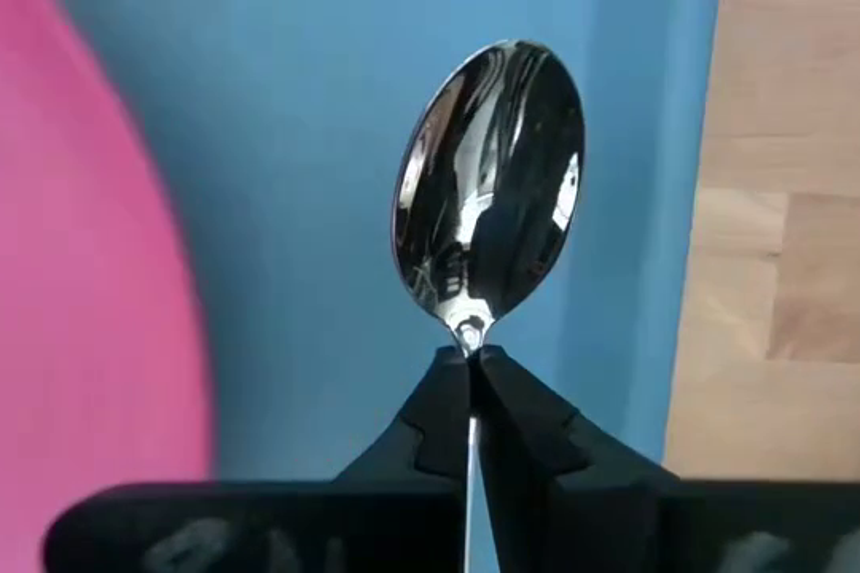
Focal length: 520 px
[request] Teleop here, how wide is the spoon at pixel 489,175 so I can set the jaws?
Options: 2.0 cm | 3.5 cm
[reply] 3.5 cm
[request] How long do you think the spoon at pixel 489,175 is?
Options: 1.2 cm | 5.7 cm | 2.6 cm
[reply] 5.7 cm
